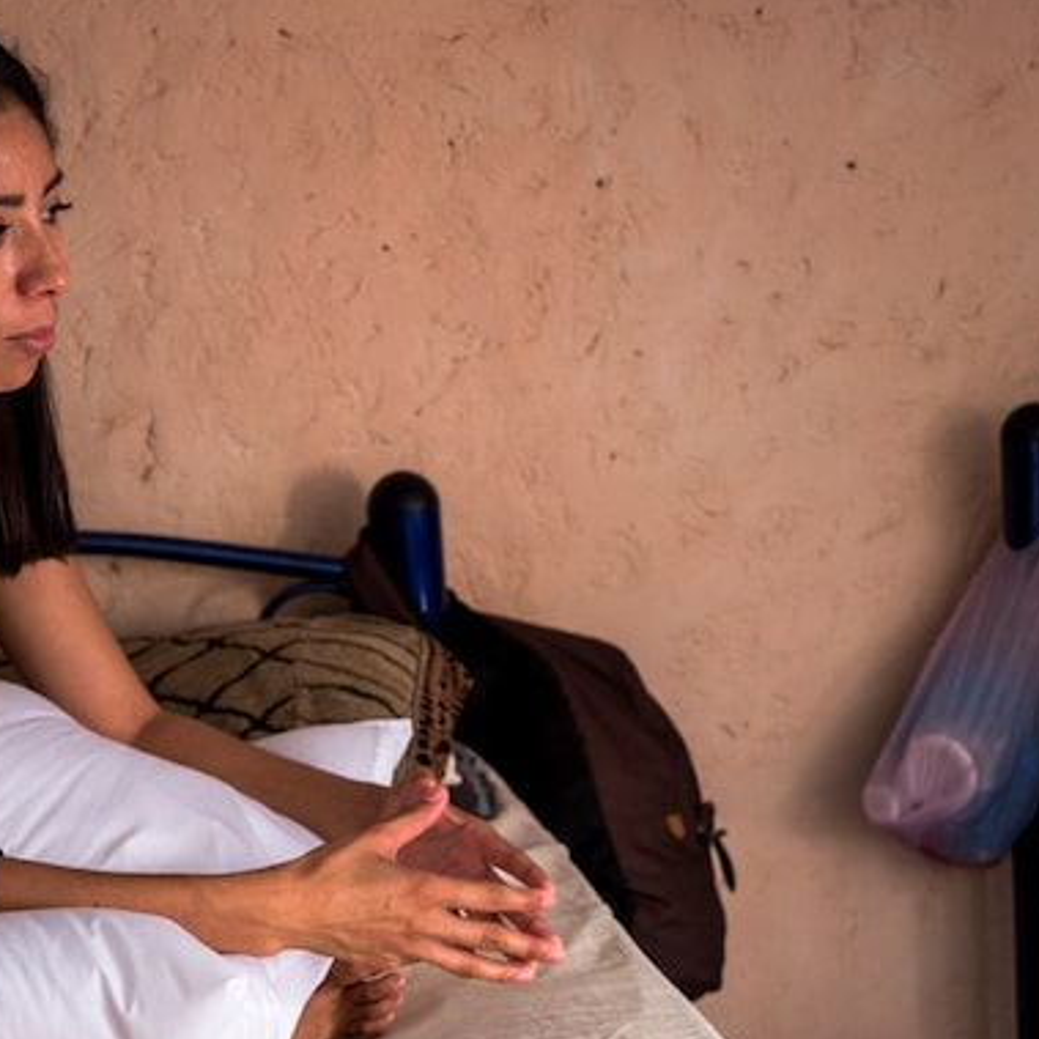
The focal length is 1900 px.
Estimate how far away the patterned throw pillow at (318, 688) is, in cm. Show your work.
Opposite edges: (127, 642), (459, 718)
Physical span ≈ 34.9 cm
Span in the image = √((459 − 127)² + (718 − 642)²) = 341 px
Depth = focal length × physical span / span in the image = 1900 × 34.9 / 341 = 194.5 cm
